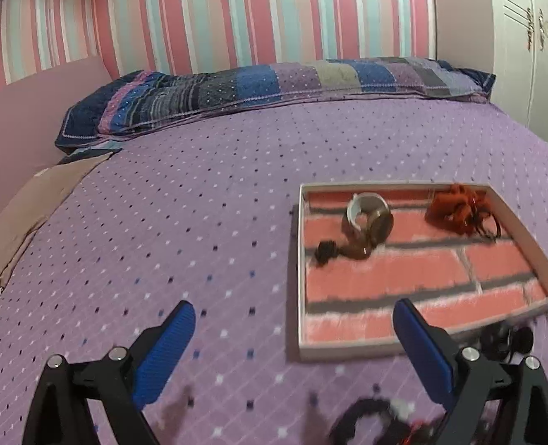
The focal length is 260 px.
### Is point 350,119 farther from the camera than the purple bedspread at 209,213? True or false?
true

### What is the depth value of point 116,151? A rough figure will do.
Approximately 82 cm.

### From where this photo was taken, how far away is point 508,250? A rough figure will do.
Roughly 24 cm from the viewpoint.

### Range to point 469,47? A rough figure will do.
Roughly 87 cm.

